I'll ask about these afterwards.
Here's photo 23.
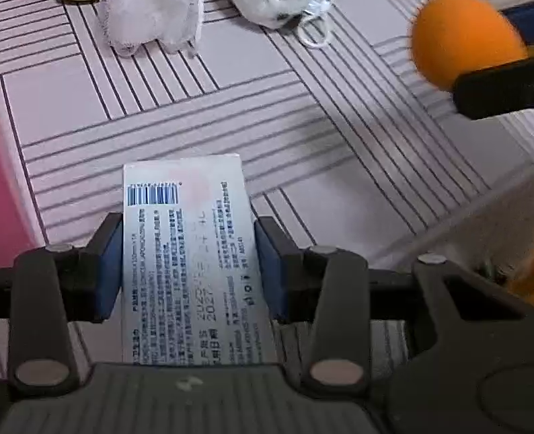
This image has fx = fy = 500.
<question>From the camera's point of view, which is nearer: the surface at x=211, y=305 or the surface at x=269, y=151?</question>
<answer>the surface at x=211, y=305</answer>
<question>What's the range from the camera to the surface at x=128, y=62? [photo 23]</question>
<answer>29.8cm</answer>
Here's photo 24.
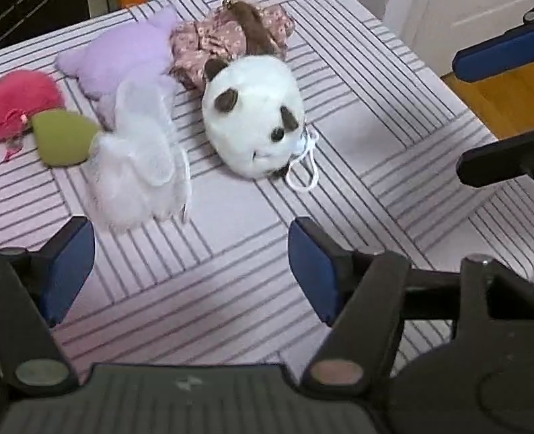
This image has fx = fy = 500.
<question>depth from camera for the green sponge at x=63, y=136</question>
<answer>31.5cm</answer>
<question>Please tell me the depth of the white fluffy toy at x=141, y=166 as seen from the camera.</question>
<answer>28.0cm</answer>
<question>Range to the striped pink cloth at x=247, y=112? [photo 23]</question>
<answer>29.7cm</answer>
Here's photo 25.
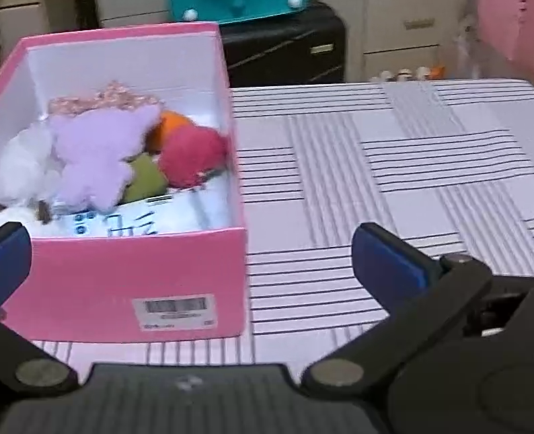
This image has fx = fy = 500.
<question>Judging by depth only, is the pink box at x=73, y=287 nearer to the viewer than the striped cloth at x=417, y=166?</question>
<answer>yep</answer>
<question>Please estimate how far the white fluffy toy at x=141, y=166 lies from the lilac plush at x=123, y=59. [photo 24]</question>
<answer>11.6cm</answer>
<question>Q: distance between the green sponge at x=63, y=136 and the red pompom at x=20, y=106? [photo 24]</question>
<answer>4.2cm</answer>
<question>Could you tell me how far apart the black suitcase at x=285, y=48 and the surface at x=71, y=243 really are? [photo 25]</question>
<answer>87.7cm</answer>
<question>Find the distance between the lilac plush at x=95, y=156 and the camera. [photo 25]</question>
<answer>39.1cm</answer>
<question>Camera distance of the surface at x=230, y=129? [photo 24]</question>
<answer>31.3cm</answer>
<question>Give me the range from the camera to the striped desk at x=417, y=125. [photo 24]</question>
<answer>40.9cm</answer>
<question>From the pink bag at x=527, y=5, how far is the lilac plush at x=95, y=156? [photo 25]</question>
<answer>101.2cm</answer>
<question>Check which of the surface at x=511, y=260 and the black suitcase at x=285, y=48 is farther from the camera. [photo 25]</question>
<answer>the black suitcase at x=285, y=48</answer>
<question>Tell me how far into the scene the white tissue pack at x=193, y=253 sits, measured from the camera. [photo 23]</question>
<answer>14.2cm</answer>
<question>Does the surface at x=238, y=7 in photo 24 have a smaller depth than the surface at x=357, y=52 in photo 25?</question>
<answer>yep</answer>
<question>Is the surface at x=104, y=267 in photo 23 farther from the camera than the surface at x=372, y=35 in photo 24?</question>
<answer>nope</answer>
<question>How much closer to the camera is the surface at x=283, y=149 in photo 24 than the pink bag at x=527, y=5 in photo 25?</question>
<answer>62.5cm</answer>
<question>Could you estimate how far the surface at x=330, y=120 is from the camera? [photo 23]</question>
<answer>30.7cm</answer>
